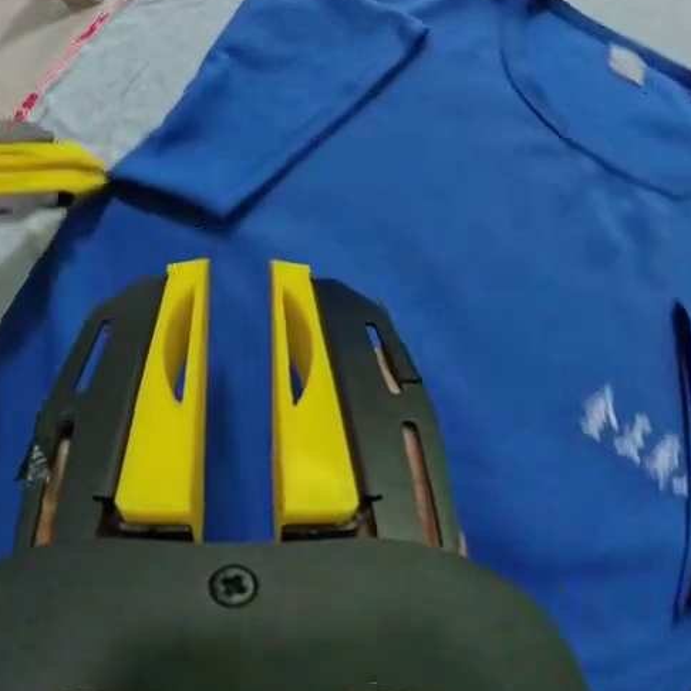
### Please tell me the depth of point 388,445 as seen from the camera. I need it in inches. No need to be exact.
It's about 3 in away.

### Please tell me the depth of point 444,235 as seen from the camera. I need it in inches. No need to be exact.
It's about 8 in away.

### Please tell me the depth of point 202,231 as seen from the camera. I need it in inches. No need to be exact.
It's about 8 in away.

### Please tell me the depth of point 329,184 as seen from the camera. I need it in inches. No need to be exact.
It's about 8 in away.

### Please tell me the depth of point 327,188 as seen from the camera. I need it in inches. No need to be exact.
It's about 8 in away.

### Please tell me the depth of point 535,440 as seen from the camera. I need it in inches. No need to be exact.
It's about 7 in away.

